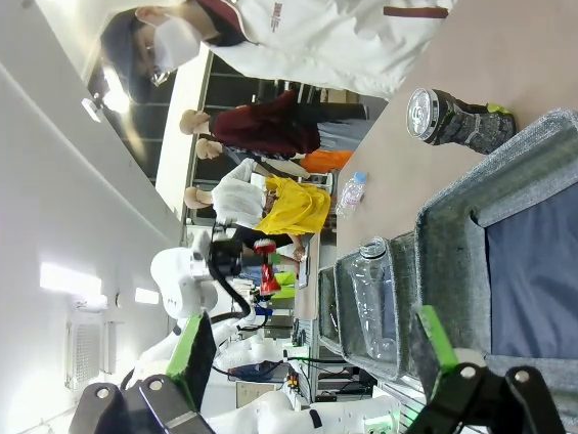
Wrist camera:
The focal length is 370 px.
### How far is the surface at column 37, row 89 from where the picture was taken (cm)?
approx. 196 cm

### Quick one: depth of the surface at column 170, row 206 (cm)?
approx. 548 cm

### How much distance separates the camera from the surface at column 124, row 146 (cm)?
approx. 351 cm

### in the picture how much farther away the surface at column 67, row 397 is than the dark can at column 450, row 118
[cm]
approx. 180 cm

### What is the distance between the camera and the surface at column 297, row 244 (cm)?
approx. 311 cm

### Range to the surface at column 497, row 139 (cm)?
approx. 37 cm

